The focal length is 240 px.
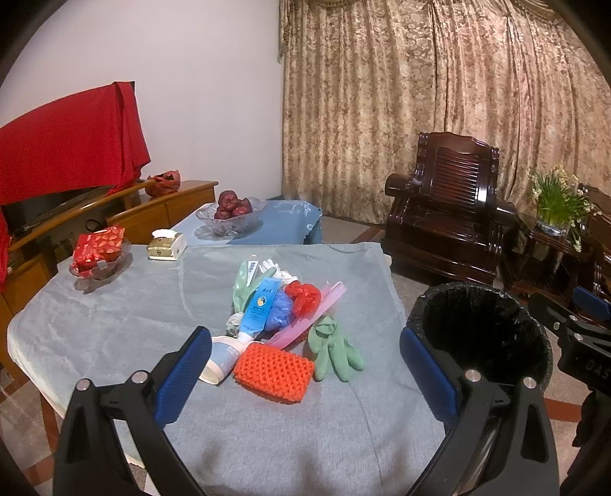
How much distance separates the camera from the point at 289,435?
0.24 meters

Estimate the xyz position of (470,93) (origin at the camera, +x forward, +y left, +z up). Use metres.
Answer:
(1.194, -1.370, 1.386)

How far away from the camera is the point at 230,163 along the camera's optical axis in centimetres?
203.5

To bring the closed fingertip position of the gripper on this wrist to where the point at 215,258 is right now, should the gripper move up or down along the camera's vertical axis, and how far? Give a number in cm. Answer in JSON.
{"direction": "up", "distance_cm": 3.9}

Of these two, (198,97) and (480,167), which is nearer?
(480,167)

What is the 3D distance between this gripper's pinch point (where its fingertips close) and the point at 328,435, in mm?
219

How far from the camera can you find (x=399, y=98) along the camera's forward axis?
1.61 metres

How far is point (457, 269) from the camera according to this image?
118.3 cm

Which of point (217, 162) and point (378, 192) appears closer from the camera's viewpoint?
point (217, 162)

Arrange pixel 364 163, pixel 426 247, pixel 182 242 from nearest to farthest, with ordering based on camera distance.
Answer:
pixel 182 242 < pixel 426 247 < pixel 364 163

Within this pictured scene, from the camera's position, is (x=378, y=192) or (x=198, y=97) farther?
(x=378, y=192)

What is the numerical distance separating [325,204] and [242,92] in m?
1.51

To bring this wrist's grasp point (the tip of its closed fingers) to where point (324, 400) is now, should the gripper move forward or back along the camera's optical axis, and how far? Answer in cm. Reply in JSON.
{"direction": "forward", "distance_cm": 15.4}

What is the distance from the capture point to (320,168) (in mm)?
2378

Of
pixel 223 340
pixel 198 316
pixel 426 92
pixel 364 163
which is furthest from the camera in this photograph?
pixel 364 163

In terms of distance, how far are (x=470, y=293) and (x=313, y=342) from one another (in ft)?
1.29

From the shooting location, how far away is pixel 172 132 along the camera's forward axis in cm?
143.6

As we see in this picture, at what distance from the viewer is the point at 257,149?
2250 mm

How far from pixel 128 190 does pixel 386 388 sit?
1.43 metres

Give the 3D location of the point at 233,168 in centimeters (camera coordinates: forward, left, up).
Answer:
(207.4, 70.7, 89.2)

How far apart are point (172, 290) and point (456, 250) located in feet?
4.54

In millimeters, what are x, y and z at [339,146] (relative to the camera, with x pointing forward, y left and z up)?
(2167, -339, 1150)

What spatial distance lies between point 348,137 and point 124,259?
2156mm

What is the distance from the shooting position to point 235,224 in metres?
0.77

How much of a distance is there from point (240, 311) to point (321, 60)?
260.7 centimetres

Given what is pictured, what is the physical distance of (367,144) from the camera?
2.01 m

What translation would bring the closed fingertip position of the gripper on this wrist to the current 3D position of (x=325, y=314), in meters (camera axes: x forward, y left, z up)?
(0.314, -0.039, -0.071)
